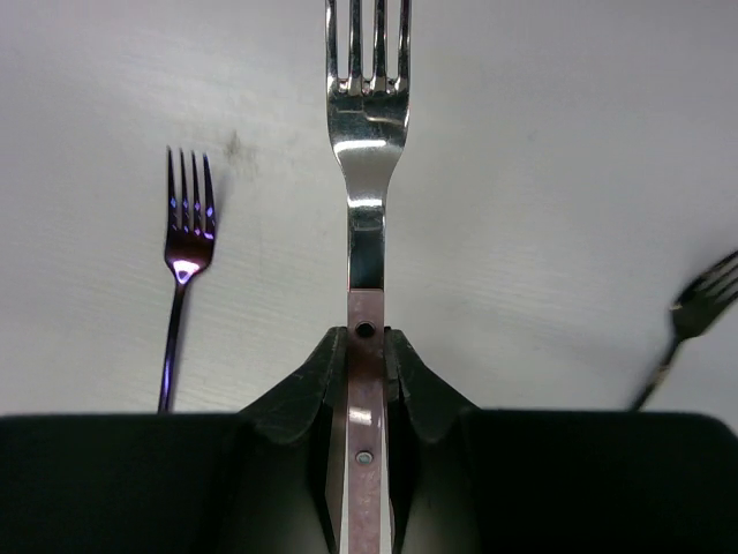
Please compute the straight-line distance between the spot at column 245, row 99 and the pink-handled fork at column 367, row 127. 9.6 cm
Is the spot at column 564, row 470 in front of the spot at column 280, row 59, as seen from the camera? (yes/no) yes
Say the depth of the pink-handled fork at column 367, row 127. 12.7 cm
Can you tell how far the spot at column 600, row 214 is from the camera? 20.9 cm
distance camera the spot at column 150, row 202 20.3 cm
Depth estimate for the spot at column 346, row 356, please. 12.9 cm
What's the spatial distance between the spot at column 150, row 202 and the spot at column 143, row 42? 6.9 cm
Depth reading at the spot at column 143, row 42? 19.5 cm
